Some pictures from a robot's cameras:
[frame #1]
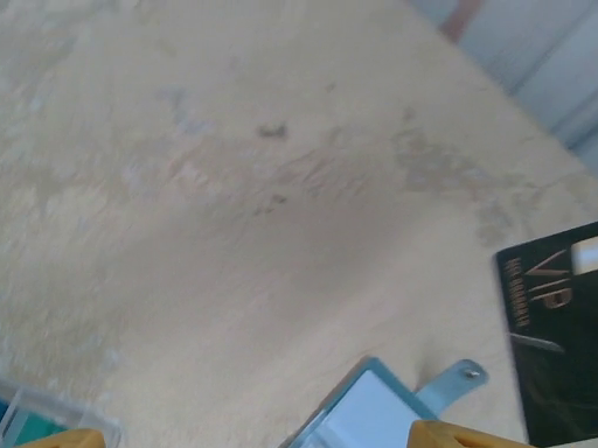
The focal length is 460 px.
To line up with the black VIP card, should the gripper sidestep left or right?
Right

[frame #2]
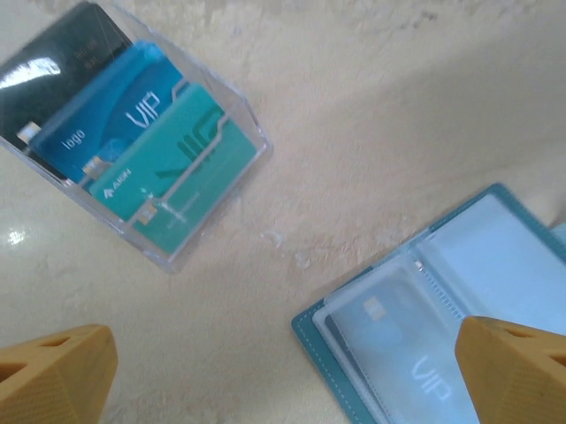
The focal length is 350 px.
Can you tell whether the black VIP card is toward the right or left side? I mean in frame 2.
Left

